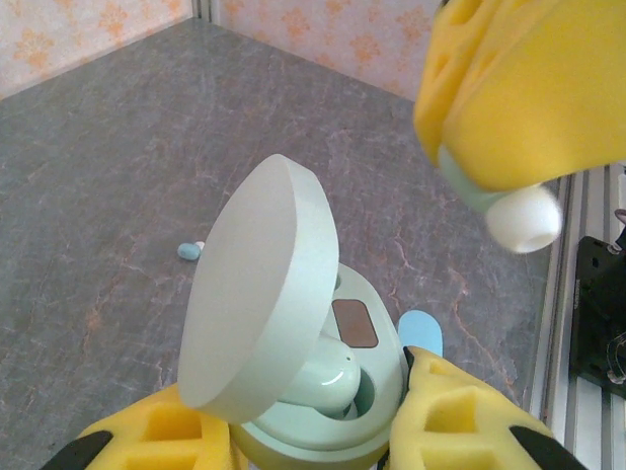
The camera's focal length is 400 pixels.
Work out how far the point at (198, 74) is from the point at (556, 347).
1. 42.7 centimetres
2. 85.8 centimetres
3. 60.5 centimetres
3
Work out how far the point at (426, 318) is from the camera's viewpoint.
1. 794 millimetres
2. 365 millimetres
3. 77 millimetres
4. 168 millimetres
2
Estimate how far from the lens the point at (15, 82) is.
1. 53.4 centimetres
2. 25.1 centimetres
1
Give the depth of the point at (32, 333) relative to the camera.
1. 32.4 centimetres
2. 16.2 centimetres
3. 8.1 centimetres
1
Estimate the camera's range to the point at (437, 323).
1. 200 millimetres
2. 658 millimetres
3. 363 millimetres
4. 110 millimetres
3
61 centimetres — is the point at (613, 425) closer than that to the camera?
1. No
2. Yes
2
